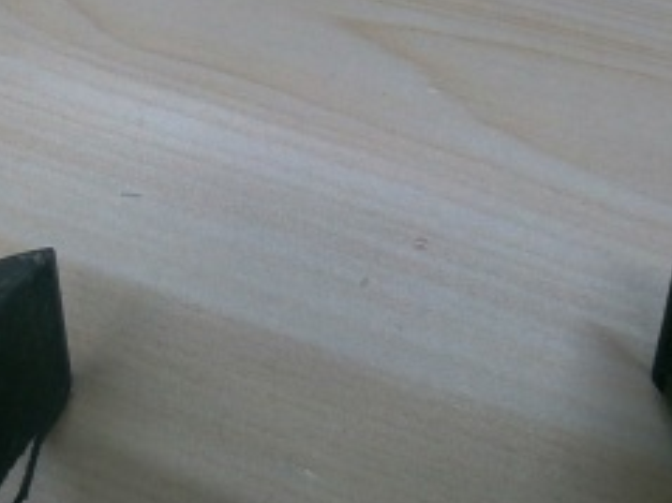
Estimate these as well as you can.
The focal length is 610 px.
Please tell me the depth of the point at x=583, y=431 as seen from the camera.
approximately 97 mm

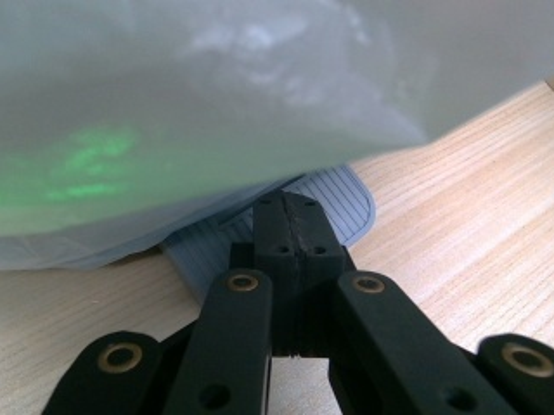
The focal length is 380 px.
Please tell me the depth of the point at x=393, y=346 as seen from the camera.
approximately 57 mm

